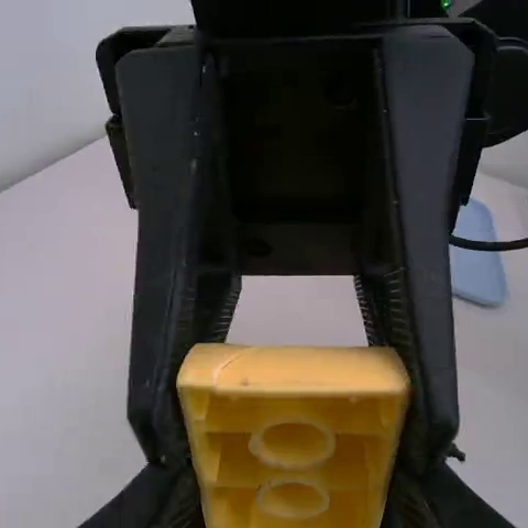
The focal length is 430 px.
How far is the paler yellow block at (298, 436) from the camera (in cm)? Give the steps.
True size ≈ 3.0 cm
Endpoints: (188, 436), (398, 436)
Size in the image = 398 − 188 = 210 px
Distance from the camera = focal length × true size / size in the image = 430 × 3.0 / 210 = 6.1 cm
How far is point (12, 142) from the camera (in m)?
0.47
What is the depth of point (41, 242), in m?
0.42
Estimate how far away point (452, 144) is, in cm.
7.5
